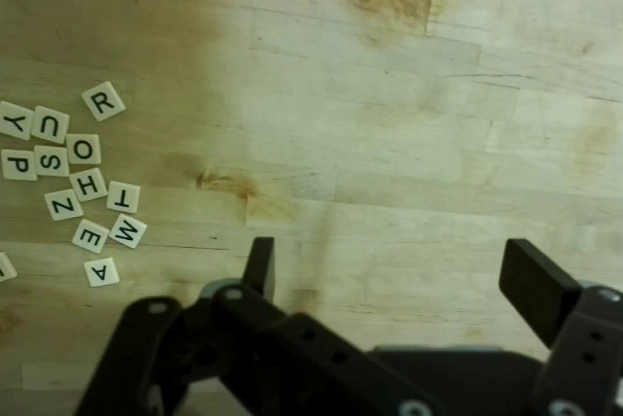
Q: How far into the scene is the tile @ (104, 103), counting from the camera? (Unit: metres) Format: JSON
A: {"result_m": 0.258}
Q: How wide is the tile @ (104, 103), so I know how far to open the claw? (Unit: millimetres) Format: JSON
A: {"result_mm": 19}
